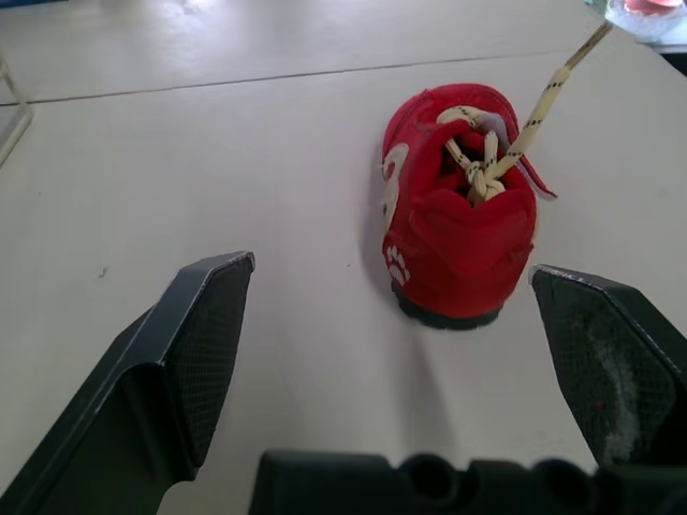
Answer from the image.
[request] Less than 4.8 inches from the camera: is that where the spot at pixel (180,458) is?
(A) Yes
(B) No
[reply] A
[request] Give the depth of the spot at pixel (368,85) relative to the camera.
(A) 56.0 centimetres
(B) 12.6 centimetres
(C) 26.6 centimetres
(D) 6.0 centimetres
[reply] C
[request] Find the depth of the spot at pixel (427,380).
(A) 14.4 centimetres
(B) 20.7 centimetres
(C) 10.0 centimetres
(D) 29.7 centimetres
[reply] A
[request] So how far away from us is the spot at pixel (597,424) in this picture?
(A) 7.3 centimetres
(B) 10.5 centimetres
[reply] A
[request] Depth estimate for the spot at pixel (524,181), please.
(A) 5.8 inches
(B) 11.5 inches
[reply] A
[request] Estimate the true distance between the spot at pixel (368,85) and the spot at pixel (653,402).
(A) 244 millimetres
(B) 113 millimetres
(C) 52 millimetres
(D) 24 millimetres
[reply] A
